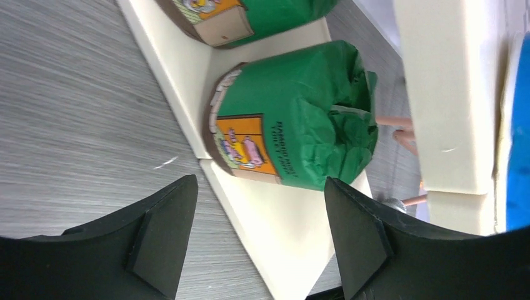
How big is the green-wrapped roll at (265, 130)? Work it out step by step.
Physical size ~ 14.0 cm
Edge pixels: (207, 146), (373, 103)
Apparent size = sqrt((373 - 207)**2 + (146 - 103)**2) = 171 px
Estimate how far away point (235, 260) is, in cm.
31.2
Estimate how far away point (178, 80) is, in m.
0.230
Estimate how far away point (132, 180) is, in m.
0.235
